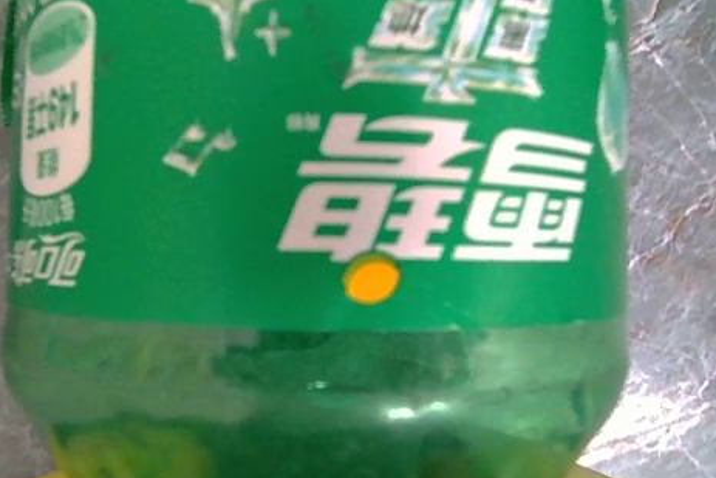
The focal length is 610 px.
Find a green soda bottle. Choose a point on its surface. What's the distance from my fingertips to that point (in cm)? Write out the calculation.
Where the fingertips would meet: at (320, 461), depth ~ 9.4 cm
Green soda bottle: at (314, 96), depth ~ 5.3 cm
Ahead = object depth - fingertip depth = 5.3 - 9.4 = -4.1 cm
Right of the fingertips ~ -0.1 cm
Down from the fingertips ~ -4.7 cm
Straight-line distance = sqrt(ahead**2 + right**2 + down**2) = sqrt((-4.1)**2 + (-0.1)**2 + (-4.7)**2) = 6.2 cm
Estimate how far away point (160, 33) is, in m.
0.06
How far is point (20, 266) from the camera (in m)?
0.07
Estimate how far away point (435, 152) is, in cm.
5.3
